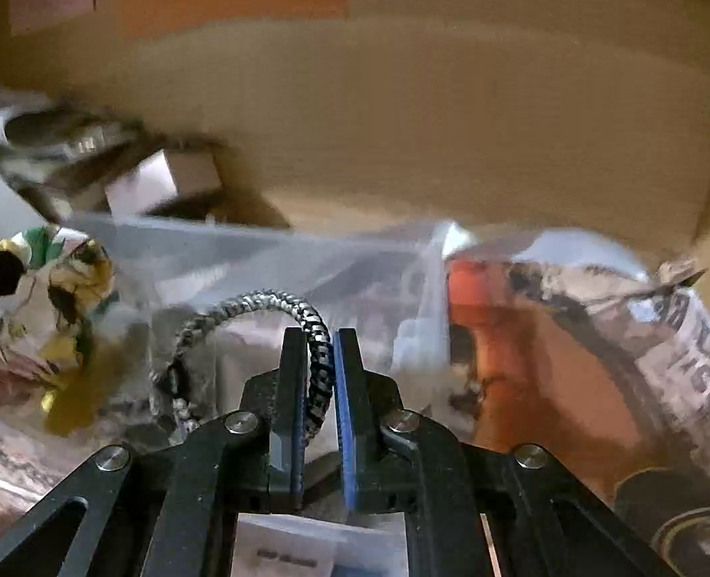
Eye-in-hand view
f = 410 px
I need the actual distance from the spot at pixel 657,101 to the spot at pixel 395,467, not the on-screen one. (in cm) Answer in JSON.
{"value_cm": 31.2}
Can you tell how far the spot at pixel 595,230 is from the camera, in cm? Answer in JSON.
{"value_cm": 29.9}
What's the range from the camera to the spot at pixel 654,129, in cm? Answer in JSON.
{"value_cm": 23.5}
